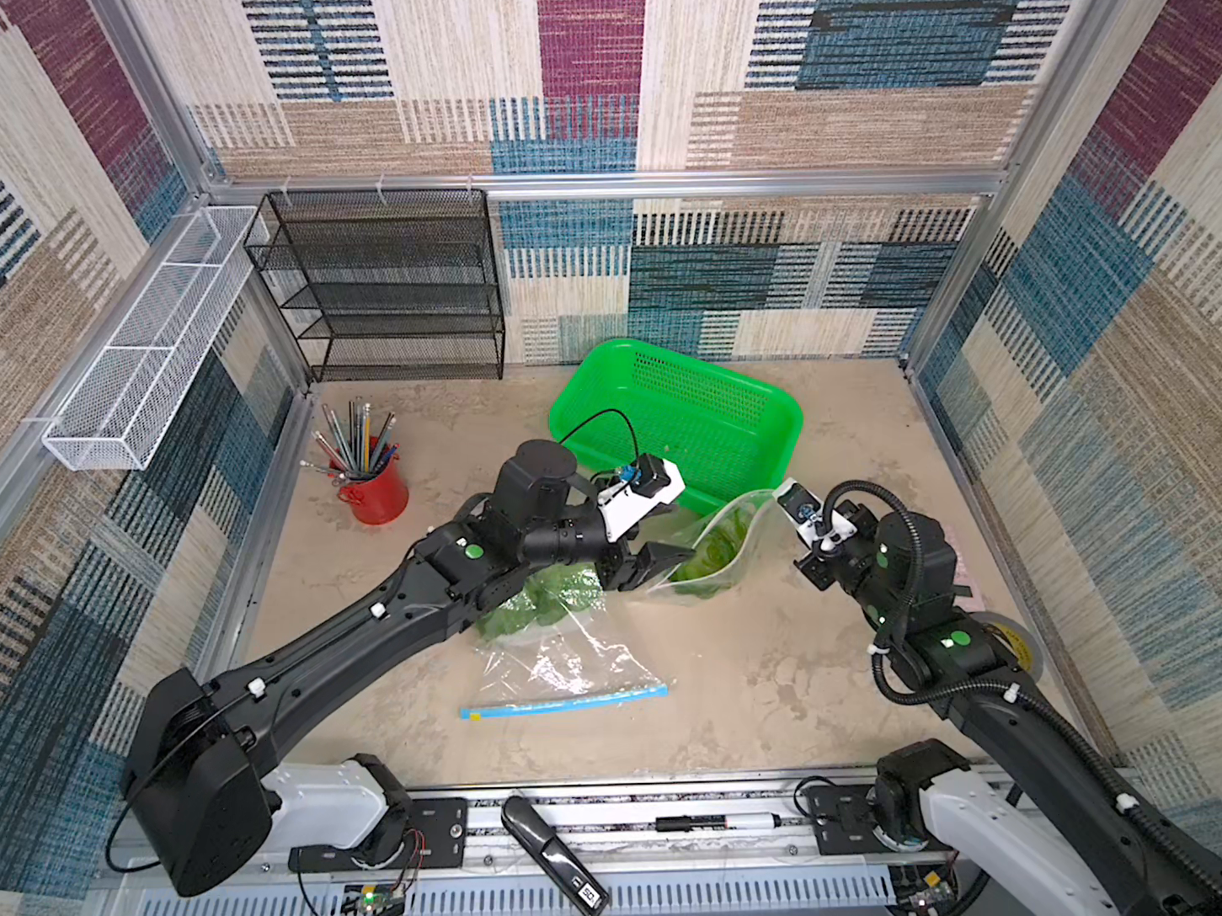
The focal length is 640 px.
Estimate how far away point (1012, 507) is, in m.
0.998
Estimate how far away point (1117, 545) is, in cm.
79.8
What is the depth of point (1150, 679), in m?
0.759
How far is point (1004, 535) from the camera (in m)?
1.019
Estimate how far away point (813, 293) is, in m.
1.155
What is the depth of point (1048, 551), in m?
0.920
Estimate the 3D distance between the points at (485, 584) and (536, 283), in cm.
70.3
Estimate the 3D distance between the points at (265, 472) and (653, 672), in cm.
76.8
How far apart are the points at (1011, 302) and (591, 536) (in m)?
0.802
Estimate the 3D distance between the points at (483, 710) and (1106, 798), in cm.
62.6
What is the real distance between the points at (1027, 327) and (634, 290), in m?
0.607
